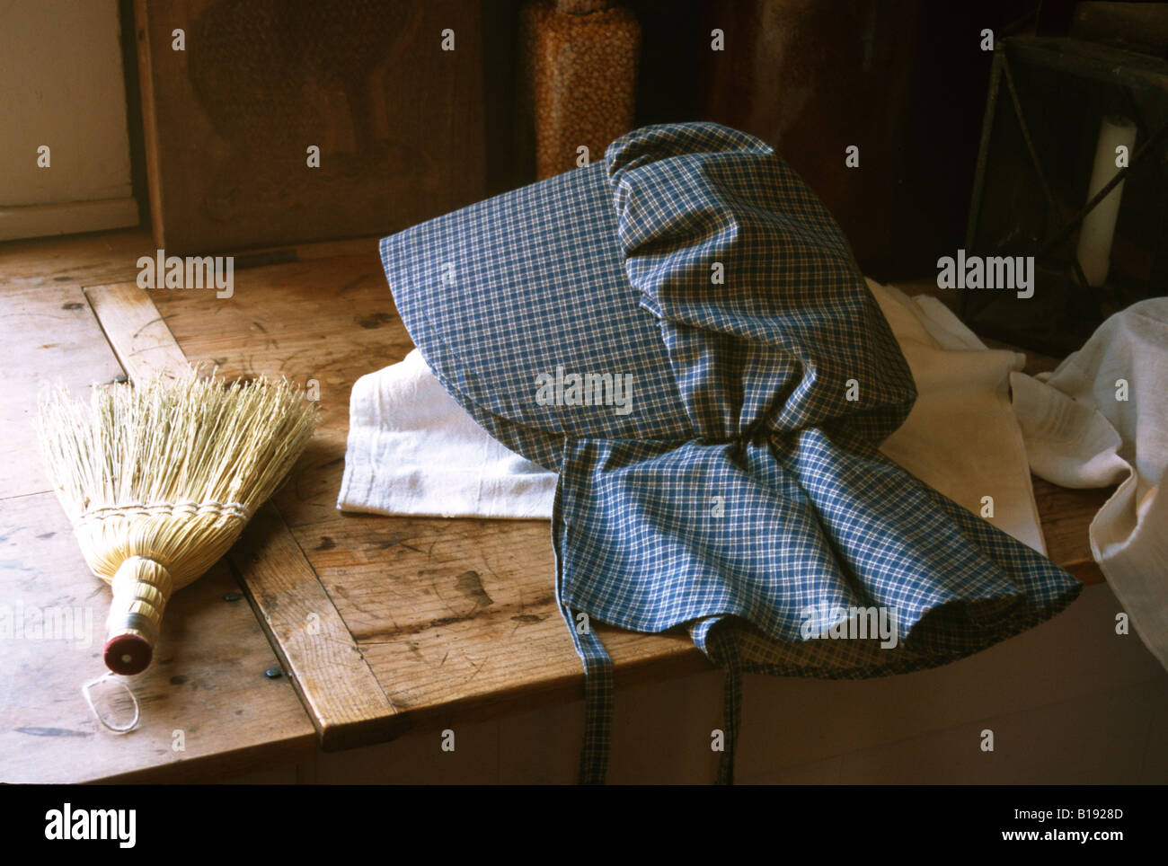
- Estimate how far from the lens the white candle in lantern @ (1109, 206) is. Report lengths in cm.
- Approximately 172.9 cm.
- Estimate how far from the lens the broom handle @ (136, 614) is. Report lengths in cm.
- Approximately 127.2 cm.
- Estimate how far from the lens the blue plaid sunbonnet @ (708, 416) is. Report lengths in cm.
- Approximately 143.8 cm.
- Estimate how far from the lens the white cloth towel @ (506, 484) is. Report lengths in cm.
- Approximately 148.6 cm.
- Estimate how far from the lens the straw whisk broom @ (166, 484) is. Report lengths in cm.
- Approximately 138.2 cm.
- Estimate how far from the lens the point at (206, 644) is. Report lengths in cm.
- Approximately 131.9 cm.
